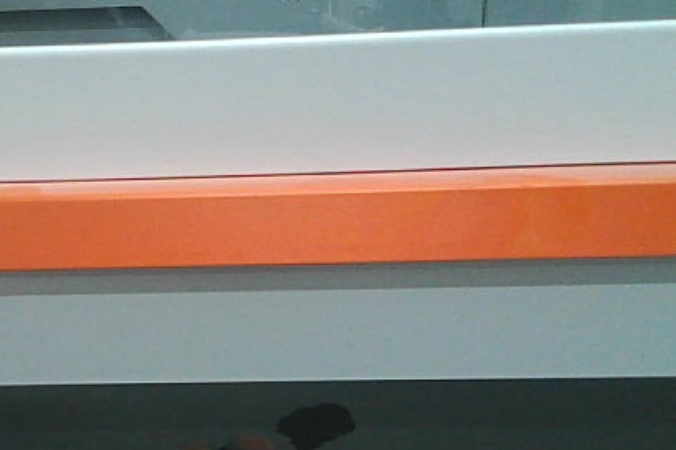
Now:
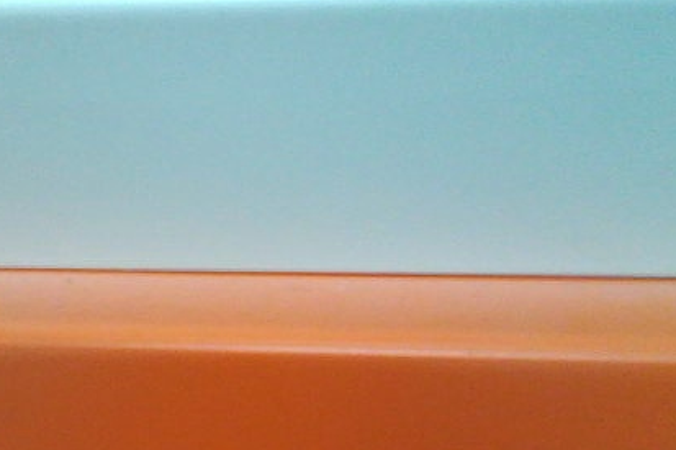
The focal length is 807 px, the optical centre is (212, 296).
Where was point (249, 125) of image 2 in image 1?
[149, 103]
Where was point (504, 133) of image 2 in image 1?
[260, 104]
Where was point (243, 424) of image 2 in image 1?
[146, 217]
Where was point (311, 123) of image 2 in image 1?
[177, 102]
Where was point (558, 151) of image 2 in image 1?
[284, 111]
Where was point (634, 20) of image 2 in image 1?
[305, 54]
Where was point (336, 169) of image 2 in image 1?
[190, 123]
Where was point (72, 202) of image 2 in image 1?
[68, 143]
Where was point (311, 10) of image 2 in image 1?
[174, 52]
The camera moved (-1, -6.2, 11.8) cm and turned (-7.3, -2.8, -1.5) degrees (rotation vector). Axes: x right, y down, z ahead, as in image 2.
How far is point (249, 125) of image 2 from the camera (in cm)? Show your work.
Same point in image 1: (149, 103)
Lens distortion: small
Without the rotation = (149, 103) rotated by (7.3, 2.8, 1.5) degrees = (194, -10)
Parallax in y = -10 - 125 = -135 px
Pixels from centre = -10 - 296 = -306 px
Depth = (focal length × move down - pixels from centre × move ahead) / parallax = (807 × (-6.2) - (-306) × 11.8) / (-135) = (-5003.4 - (-3610.8)) / (-135) = -1392.6 / (-135) = 10.3 cm
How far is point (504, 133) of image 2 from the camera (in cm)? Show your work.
Same point in image 1: (260, 104)
Lens distortion: small
Without the rotation = (260, 104) rotated by (7.3, 2.8, 1.5) degrees = (309, -8)
Parallax in x = 309 - 504 = -195 px
Pixels from centre = 309 - 212 = 97 px
Depth = (focal length × move right - pixels from centre × move ahead) / parallax = (807 × (-1) - 97 × 11.8) / (-195) = (-807 - 1144.6) / (-195) = -1951.6 / (-195) = 10.0 cm
